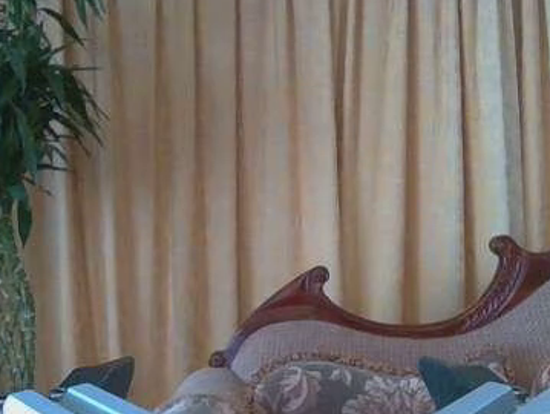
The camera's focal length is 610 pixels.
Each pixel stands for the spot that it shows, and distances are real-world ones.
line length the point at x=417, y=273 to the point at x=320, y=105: 0.76 meters
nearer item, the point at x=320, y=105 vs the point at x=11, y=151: the point at x=11, y=151
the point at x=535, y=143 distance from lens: 2.39 meters
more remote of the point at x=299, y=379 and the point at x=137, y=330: the point at x=137, y=330
